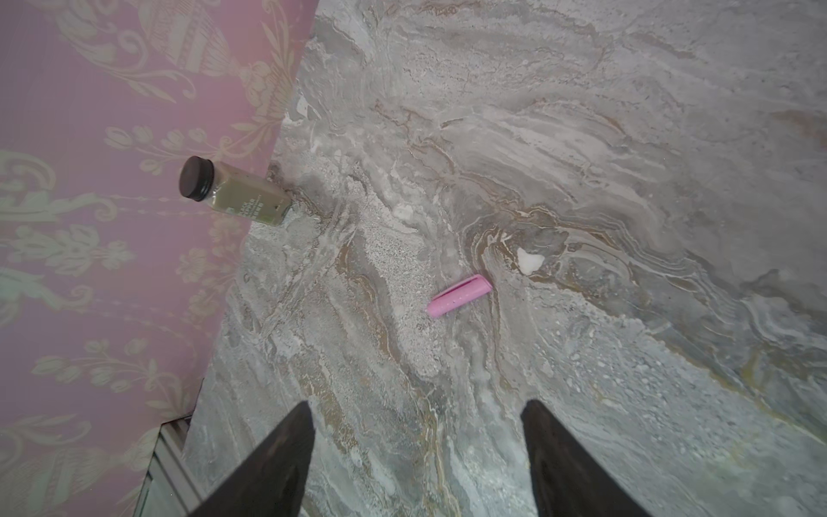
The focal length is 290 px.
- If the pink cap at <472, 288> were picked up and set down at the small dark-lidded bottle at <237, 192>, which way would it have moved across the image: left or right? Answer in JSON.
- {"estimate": "left"}
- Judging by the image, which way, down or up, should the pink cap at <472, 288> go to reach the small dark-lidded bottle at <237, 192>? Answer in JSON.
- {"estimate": "up"}
